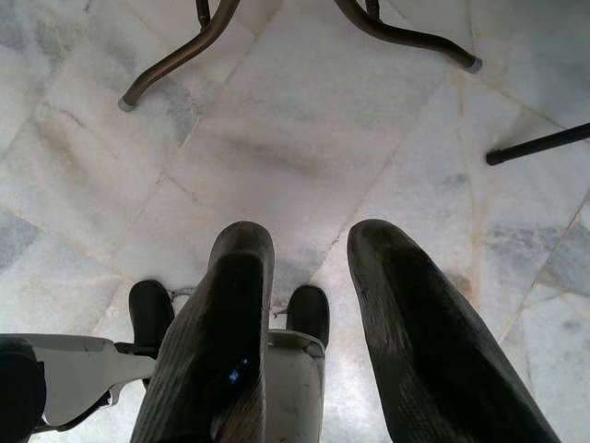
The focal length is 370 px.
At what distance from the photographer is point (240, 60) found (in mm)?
674

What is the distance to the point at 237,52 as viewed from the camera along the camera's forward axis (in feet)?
2.214

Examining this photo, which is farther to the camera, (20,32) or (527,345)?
(20,32)

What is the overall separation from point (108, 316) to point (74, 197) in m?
0.230

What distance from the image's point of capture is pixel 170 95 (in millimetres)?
681

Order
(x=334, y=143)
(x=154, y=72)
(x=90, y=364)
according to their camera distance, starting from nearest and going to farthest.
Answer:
(x=90, y=364) → (x=154, y=72) → (x=334, y=143)

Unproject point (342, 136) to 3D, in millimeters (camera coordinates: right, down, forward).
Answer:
(83, -149, 658)

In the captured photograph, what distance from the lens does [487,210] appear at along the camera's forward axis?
2.108ft

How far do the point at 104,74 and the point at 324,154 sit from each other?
0.443 meters

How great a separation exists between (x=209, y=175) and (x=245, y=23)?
0.945 feet

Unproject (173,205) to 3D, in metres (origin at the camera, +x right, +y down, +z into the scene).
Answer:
(-0.220, -0.026, 0.667)

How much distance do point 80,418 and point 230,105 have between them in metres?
0.514

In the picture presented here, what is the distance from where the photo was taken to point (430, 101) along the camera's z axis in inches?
25.79

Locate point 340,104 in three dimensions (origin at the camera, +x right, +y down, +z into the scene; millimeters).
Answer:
(80, -205, 661)

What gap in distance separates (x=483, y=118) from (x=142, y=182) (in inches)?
24.47

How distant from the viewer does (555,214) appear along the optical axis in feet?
2.118

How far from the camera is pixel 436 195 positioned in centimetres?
64.7

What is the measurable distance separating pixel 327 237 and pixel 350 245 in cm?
54.0

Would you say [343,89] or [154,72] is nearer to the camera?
[154,72]

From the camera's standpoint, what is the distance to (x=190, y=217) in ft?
2.178

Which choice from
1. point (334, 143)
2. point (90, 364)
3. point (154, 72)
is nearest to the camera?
point (90, 364)

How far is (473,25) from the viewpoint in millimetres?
660
